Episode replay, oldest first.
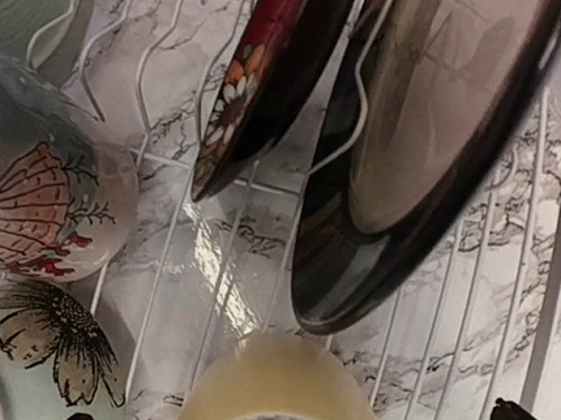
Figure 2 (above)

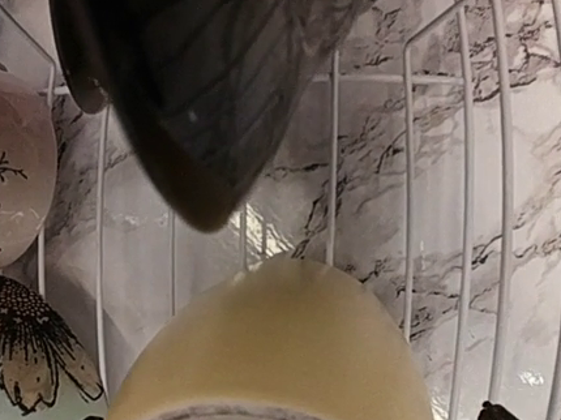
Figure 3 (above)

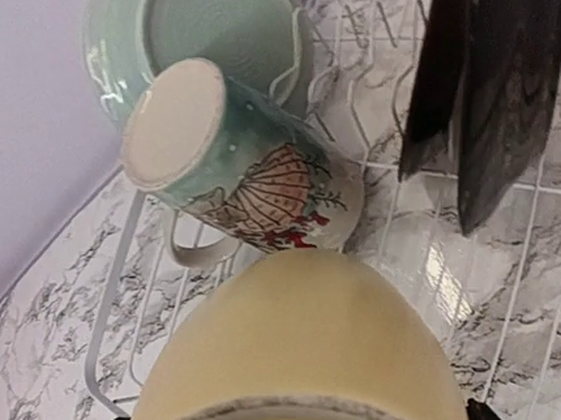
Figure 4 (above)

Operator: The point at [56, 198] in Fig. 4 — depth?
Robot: ~55.4 centimeters
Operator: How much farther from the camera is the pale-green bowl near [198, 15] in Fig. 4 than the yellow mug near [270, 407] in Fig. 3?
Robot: 22.4 centimeters
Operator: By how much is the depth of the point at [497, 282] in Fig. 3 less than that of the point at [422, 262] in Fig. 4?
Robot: 11.9 centimeters
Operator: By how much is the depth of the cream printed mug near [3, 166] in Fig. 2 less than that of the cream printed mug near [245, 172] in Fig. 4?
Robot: 9.9 centimeters
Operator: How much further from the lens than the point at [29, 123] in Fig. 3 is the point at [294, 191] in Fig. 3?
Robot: ~3.3 centimeters
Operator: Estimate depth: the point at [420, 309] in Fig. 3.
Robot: ~17.9 centimeters
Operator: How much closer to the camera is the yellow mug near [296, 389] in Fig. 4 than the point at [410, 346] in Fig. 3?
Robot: 11.2 centimeters
